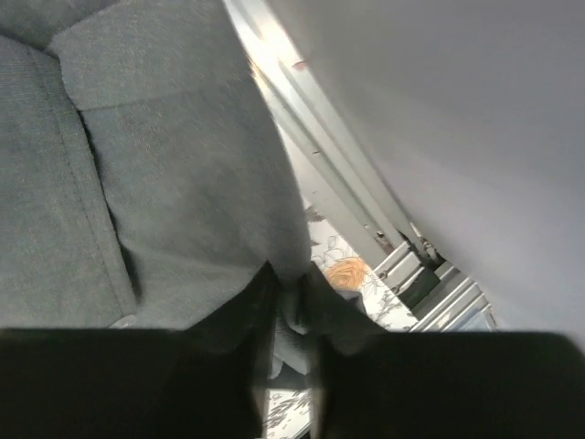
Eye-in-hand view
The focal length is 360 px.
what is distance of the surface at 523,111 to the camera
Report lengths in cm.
It's 10.7 cm away.

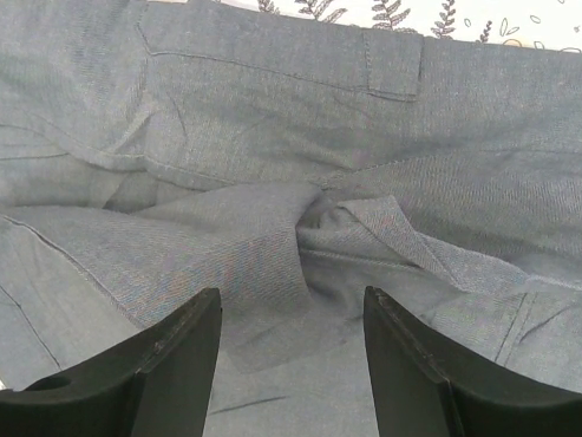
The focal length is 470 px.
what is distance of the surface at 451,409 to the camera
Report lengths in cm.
It's 6.4 cm away.

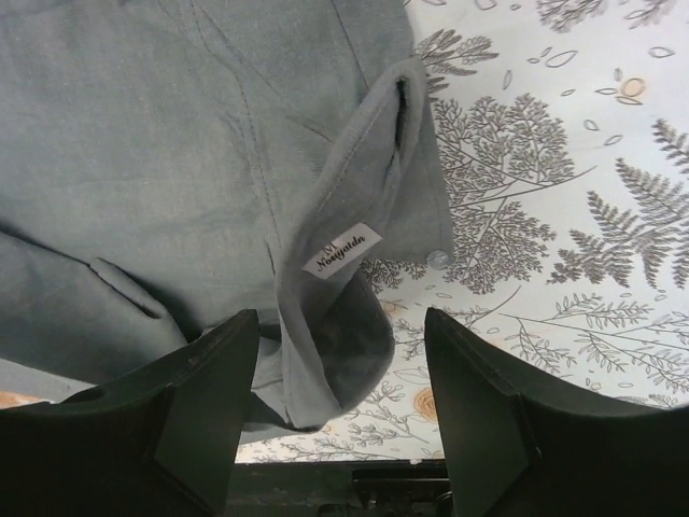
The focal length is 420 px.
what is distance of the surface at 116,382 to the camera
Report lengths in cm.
It's 8.3 cm away.

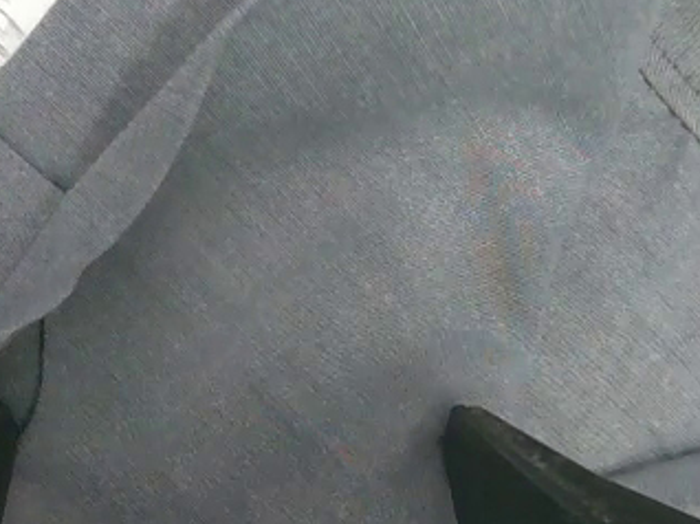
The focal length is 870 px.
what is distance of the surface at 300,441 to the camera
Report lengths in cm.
It's 14.6 cm away.

